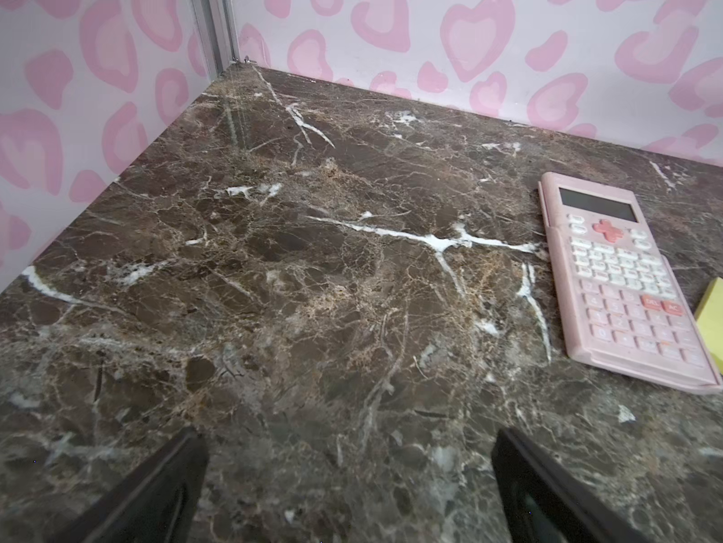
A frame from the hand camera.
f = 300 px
> What depth would a depth sensor at the camera report for the point at (101, 130) (inches)? Round it. Reply in plain English.
10 inches, roughly.
> The point at (60, 118) nearer to the lens than the point at (603, 487)? Return a boolean.
false
> Is the point at (550, 159) less than 30 inches out from the lens? Return a boolean.
true
